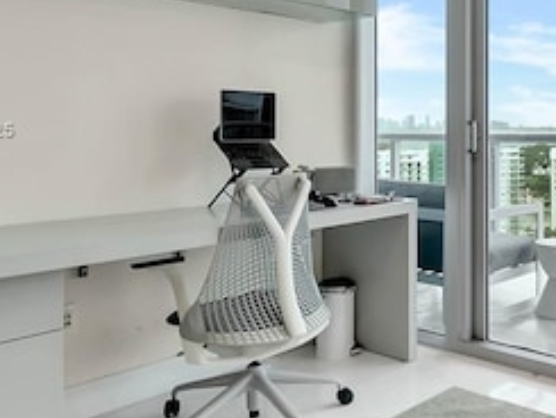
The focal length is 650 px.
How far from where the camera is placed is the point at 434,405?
8.62 ft

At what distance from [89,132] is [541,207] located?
6.76 ft

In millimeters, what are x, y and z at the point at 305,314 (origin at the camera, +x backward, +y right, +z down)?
(-2372, 117, 360)

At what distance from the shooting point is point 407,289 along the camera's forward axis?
10.3ft

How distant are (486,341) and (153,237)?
1734 mm

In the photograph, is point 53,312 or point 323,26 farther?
point 323,26

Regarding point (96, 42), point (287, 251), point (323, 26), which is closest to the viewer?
point (287, 251)

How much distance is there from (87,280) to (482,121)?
184cm

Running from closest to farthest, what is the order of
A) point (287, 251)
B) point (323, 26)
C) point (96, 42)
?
1. point (287, 251)
2. point (96, 42)
3. point (323, 26)

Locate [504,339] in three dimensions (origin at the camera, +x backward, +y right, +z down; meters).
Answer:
(-3.14, 1.13, 0.65)

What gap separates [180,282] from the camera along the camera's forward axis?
258 cm

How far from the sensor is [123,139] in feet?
9.48

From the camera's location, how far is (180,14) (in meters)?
2.96

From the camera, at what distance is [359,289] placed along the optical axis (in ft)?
11.1

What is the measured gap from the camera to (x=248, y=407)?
2675 mm

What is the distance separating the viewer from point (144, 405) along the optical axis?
299 cm

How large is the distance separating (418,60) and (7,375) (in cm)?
226

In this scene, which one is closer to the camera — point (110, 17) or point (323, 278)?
point (110, 17)

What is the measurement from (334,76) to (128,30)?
111 centimetres

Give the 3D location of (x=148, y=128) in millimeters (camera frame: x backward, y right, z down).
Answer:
(-2942, -508, -356)

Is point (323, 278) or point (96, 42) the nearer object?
point (96, 42)

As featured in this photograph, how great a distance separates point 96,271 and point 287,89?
119cm

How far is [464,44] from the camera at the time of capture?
9.86 ft
